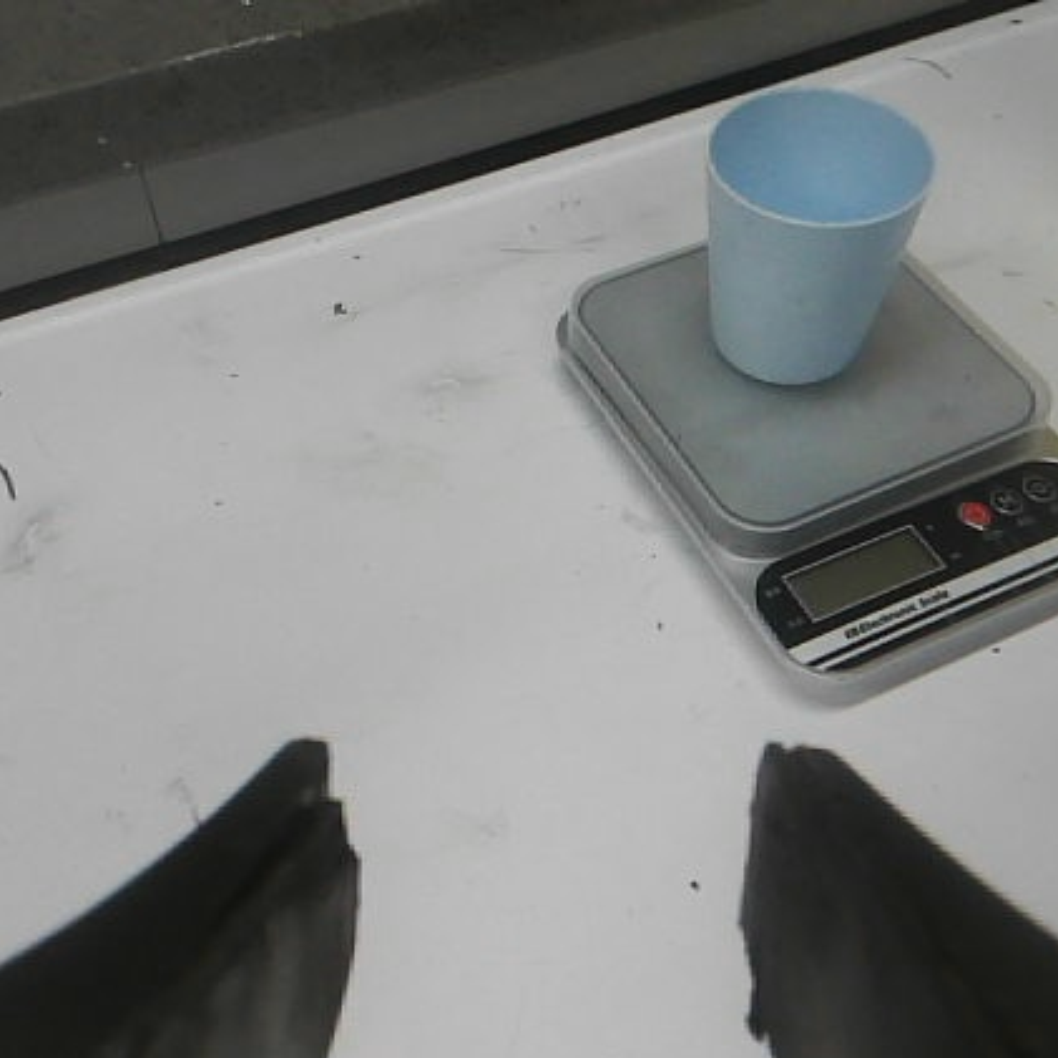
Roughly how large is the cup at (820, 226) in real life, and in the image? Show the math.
Real size ≈ 10.0 cm
Endpoints: (820, 89), (820, 380)
Apparent size = 380 - 89 = 291 px
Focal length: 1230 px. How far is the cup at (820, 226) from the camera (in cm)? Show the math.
Distance = focal length × real size / apparent size = 1230 × 10.0 / 291 = 42.3 cm
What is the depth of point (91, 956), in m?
0.079
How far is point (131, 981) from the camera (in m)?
0.076
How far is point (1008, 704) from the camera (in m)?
0.416
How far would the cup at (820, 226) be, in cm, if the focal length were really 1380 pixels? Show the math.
Distance = focal length × real size / apparent size = 1380 × 10.0 / 291 = 47.4 cm
